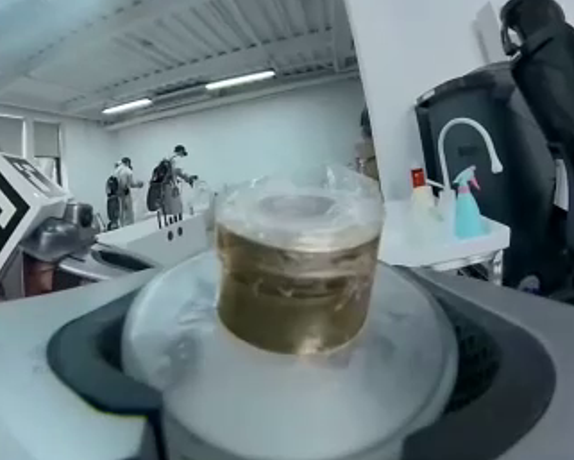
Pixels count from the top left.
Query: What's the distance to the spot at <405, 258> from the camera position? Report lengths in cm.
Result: 73 centimetres
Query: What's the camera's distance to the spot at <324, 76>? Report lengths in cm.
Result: 455 centimetres
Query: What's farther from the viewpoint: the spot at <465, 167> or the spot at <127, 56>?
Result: the spot at <127, 56>
